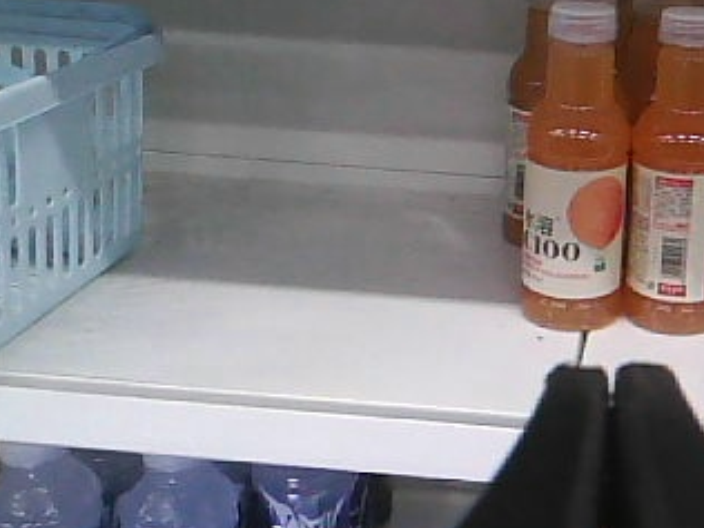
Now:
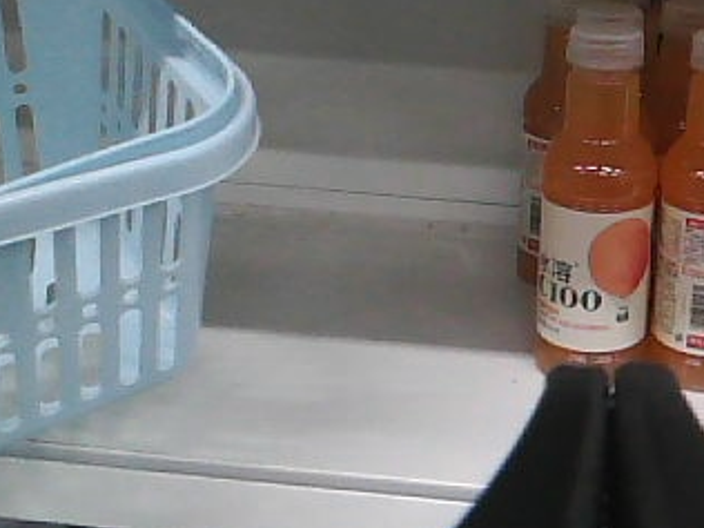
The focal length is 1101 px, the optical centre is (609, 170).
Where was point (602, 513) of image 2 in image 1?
on the gripper
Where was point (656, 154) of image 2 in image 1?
[628, 122]
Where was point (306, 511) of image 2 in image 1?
[318, 434]
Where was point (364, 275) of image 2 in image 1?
[361, 238]
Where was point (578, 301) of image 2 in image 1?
[559, 253]
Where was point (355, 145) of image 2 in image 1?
[350, 122]
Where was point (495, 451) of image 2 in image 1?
[486, 383]
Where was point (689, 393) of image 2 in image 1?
[660, 335]
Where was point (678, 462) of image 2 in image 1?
on the gripper
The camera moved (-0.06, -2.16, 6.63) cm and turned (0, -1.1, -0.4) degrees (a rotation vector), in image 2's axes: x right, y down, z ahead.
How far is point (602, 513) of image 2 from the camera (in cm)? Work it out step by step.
Same point in image 1: it moves with the camera, so can't triangulate
Estimated depth ≈ 9.1 cm
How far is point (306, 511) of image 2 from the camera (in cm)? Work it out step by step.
Same point in image 1: (318, 434)
Lens distortion: small
With the camera's turn undone = (318, 434) rotated by (0, 1.1, 0.4) degrees = (339, 431)
Shift in y = 431 - 511 = -80 px
Pixels from centre = 431 - 170 = 261 px
Depth = (focal length · move down - pixels from centre · move ahead) / shift = (1101 · (-2.16) - 261 · 6.63) / (-80) = (-2378.16 - 1730.43) / (-80) = -4108.59 / (-80) = 51.4 cm
